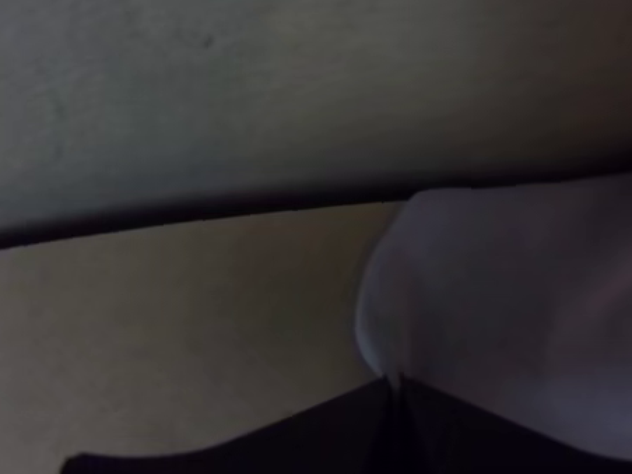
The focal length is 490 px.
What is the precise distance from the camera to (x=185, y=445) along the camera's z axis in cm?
11.6

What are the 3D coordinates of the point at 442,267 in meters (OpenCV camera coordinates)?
(0.033, 0.008, 0.125)

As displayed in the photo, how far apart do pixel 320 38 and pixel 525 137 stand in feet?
0.241

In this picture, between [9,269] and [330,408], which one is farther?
[9,269]

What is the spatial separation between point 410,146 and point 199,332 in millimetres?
83

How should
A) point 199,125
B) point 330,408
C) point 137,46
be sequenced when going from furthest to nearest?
point 199,125
point 137,46
point 330,408

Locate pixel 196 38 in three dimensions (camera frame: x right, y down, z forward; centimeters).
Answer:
(-3.0, -4.8, 10.9)

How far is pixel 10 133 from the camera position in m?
0.130

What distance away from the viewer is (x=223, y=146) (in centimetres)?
14.4

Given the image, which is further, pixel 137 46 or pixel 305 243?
pixel 305 243

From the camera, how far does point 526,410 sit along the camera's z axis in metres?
0.109

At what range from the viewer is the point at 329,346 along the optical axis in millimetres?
124

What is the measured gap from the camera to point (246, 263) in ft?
0.453

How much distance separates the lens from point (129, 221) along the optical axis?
172mm

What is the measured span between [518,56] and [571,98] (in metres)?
0.026

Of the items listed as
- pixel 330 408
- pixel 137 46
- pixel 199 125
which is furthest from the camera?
pixel 199 125

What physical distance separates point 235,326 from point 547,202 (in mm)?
96

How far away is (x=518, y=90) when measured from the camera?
0.124 meters

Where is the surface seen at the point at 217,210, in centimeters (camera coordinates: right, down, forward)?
(-3.5, -1.0, 17.0)

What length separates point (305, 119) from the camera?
0.447 ft

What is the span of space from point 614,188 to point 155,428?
0.154 meters

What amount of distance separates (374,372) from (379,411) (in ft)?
0.145

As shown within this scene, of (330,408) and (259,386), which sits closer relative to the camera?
(330,408)
